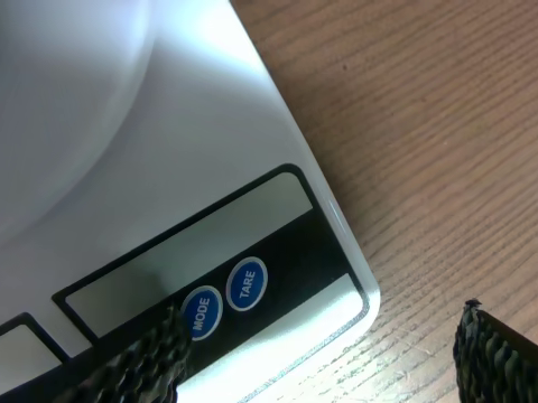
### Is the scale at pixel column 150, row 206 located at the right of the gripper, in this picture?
Nope.

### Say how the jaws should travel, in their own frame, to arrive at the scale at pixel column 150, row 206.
43 millimeters to the left, 31 millimeters up, 10 millimeters forward.

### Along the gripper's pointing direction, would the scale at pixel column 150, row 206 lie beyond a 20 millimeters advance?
Nope.

